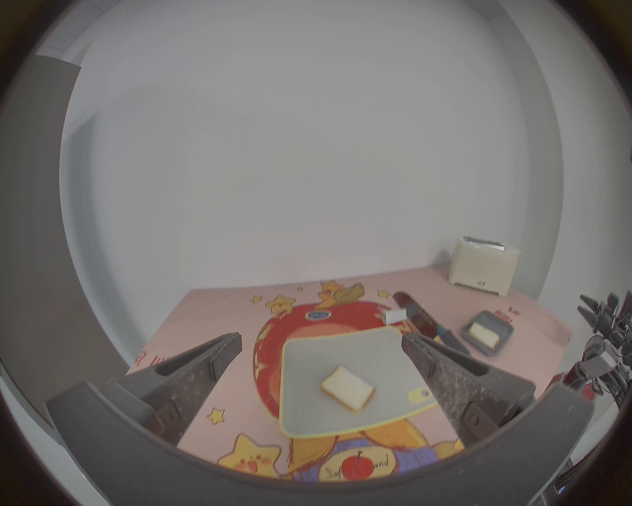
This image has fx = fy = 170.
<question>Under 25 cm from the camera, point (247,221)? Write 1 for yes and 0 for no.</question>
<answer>0</answer>
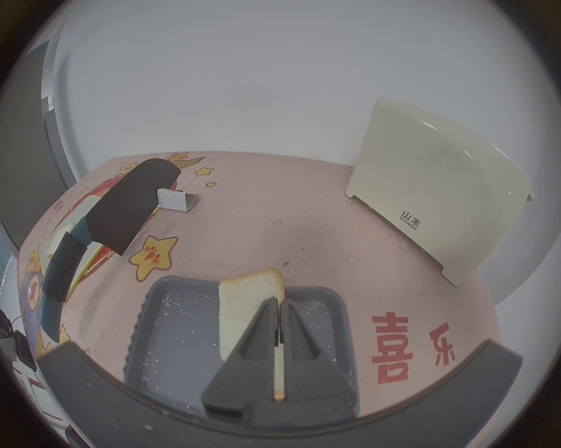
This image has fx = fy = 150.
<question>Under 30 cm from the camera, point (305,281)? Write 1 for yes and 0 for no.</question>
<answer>1</answer>
